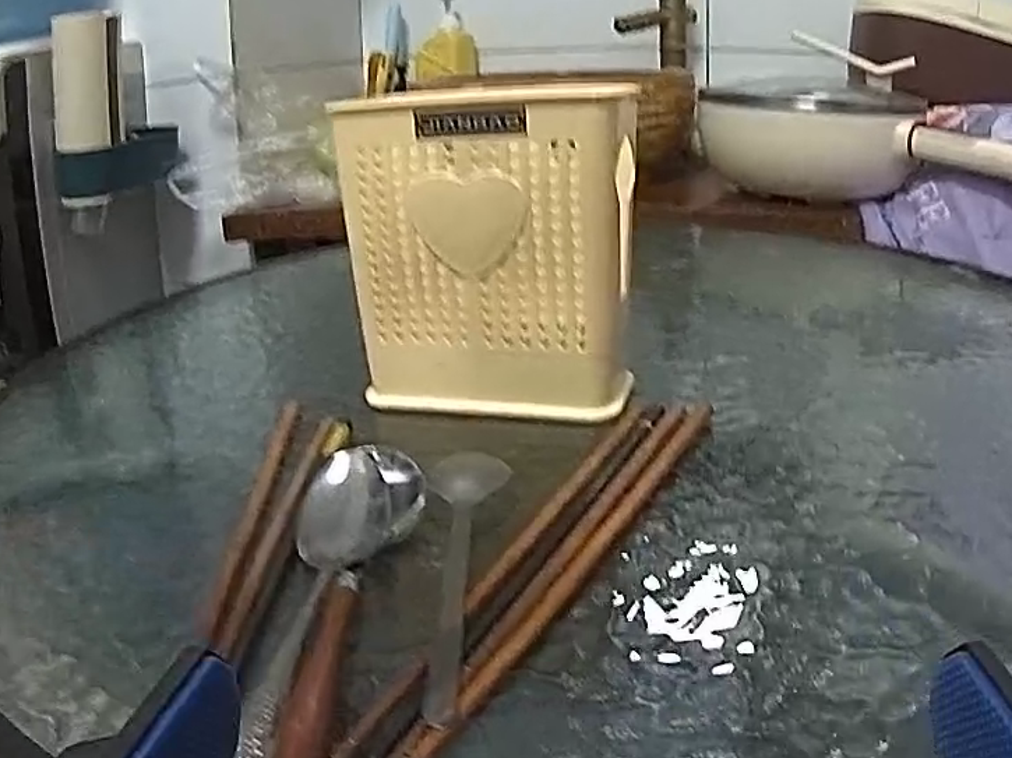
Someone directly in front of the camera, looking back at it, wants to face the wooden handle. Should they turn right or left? Right.
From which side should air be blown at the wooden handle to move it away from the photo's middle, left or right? Right.
